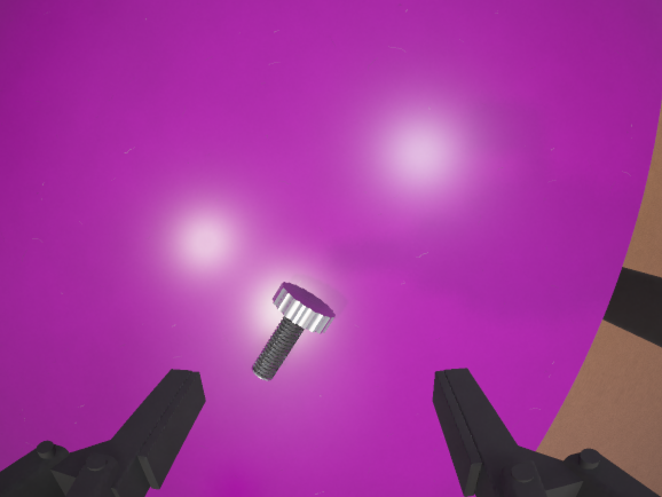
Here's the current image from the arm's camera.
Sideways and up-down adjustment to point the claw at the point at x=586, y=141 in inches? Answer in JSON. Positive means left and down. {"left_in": -7.7, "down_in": -3.3}
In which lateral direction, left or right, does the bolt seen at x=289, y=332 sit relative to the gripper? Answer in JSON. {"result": "left"}
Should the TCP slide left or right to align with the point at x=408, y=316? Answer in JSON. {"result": "right"}
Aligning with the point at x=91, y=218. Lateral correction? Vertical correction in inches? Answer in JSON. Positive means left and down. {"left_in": 6.8, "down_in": -1.2}
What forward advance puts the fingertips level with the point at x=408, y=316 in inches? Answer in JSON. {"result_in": 5.9}
